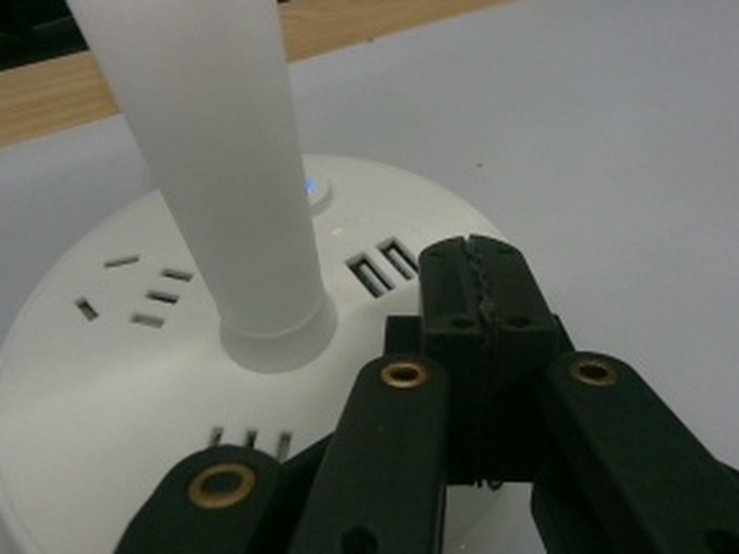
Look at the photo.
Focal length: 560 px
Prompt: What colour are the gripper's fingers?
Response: Black

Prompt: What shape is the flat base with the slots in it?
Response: The base is a round disc.

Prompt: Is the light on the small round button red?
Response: No, it's blue.

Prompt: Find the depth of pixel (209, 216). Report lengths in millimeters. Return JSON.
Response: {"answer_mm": 85}

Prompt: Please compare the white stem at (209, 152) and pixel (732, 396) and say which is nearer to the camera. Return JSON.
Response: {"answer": "white stem at (209, 152)"}

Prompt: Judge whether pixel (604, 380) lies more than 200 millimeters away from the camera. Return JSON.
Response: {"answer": false}

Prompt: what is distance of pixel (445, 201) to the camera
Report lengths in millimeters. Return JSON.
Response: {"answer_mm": 144}

